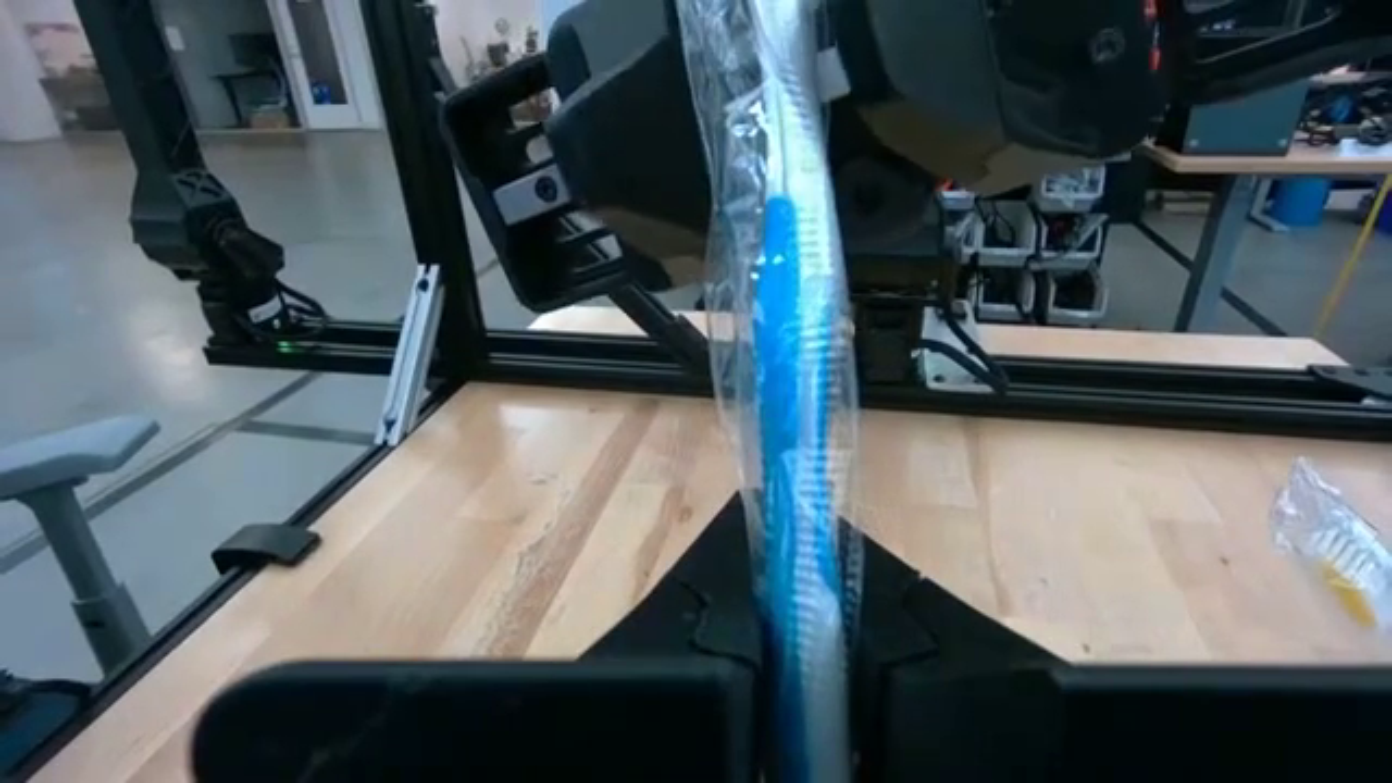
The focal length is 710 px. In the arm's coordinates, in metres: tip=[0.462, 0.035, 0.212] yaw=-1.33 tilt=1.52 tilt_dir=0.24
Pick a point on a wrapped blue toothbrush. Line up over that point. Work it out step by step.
Wrapped blue toothbrush: at (794, 392)
Spot straight below the gripper: (767, 514)
Error right in the image ≈ 0.000 m
Error up in the image ≈ -0.024 m, after correcting for the viewing angle (in raw pixels, the point is above the landing spot)
Image right, in the arm's axes = (cos(yaw), sin(yaw)) = (cos(-1.33), sin(-1.33)) = (0.238, -0.971)
Image up, in the arm's axes = (-sin(yaw), cos(yaw)) = (0.971, 0.238)
Move = error right × image right + error up × image up = 0.000 × (0.238, -0.971) + (-0.024) × (0.971, 0.238) = (-0.023, -0.006) m
New position = tip + move = (0.462, 0.035) + (-0.023, -0.006) = (0.439, 0.029) m
Length of the move = √((-0.023)² + (-0.006)²) = 0.024 m
Lined up before the move (within 0.02 m)? 0.024 ≥ 0.02, so no
